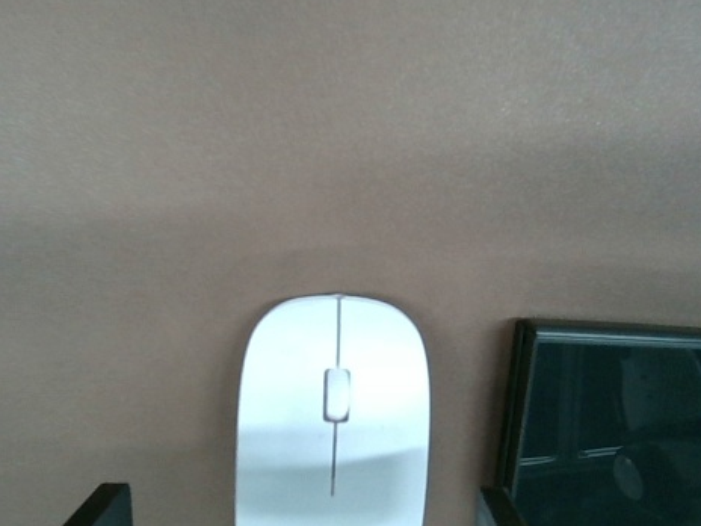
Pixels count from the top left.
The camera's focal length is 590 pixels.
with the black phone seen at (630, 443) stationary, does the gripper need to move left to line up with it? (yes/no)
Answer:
No.
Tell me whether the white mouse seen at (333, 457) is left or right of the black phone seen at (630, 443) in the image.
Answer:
Left.
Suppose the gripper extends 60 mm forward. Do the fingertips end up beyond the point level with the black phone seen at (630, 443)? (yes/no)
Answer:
Yes.
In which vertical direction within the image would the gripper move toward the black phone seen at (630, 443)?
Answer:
Up.
